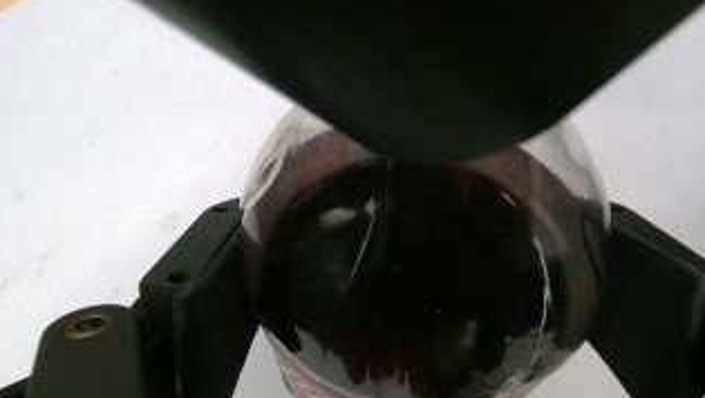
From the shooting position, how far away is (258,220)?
0.083 meters

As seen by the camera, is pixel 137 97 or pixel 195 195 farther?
pixel 137 97

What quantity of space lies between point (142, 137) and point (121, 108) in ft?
0.091

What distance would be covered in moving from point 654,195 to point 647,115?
59 mm

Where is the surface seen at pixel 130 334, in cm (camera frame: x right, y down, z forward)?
(-3.1, 1.9, 6.9)

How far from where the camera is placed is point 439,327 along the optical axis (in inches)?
2.73

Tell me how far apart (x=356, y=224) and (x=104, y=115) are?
10.36 inches

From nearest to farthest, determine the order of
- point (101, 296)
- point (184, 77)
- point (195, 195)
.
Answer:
point (101, 296), point (195, 195), point (184, 77)

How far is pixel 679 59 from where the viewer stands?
30.3 cm

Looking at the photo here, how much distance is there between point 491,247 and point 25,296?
9.14 inches

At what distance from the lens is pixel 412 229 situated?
7.0 centimetres

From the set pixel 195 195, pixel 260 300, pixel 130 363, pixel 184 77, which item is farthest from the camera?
pixel 184 77

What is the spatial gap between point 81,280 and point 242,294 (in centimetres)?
17.5

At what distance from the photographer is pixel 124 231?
243 mm

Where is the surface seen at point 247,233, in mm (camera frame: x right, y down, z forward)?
(-18, 6, 87)

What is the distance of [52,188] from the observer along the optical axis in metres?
0.259

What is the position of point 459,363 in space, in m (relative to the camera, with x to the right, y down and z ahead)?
(0.016, 0.024, 0.070)

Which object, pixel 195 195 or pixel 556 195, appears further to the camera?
pixel 195 195

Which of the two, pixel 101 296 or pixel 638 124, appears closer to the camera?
pixel 101 296

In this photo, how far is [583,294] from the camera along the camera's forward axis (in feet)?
0.243

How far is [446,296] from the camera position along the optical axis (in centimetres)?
6.9

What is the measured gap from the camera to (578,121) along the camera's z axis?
275 millimetres
